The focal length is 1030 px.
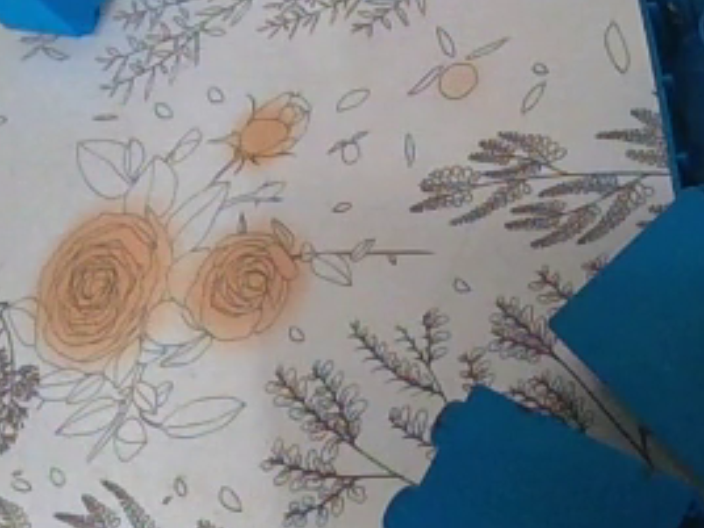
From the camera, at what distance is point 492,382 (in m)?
0.19

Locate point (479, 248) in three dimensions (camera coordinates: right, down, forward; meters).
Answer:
(0.026, -0.003, 0.207)

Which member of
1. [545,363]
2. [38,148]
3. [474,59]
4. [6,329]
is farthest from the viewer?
[38,148]

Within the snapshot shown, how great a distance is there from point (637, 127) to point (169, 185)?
114mm

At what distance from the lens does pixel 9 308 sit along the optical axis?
262mm

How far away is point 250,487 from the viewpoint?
20.9cm

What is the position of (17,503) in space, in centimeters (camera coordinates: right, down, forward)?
(-7.6, 5.5, 23.6)

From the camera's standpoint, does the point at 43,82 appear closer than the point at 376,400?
No

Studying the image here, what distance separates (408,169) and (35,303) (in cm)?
10.2

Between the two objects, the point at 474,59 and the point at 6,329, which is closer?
the point at 474,59

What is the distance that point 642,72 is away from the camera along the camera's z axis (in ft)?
0.68

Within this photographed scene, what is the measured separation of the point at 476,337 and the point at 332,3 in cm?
9.8

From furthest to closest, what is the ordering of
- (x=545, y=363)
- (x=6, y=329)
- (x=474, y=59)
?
(x=6, y=329), (x=474, y=59), (x=545, y=363)

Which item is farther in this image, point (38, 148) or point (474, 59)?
point (38, 148)

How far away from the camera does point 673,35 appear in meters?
0.19

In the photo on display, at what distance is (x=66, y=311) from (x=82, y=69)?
2.85 inches

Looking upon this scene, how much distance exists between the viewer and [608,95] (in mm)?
208

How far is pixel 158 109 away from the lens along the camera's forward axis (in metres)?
0.27

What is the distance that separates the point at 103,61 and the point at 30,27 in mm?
29

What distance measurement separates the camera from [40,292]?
0.26 meters

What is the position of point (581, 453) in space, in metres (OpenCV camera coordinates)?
(0.034, 0.028, 0.149)

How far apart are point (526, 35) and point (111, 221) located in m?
0.11

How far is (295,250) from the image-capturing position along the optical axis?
0.23 m
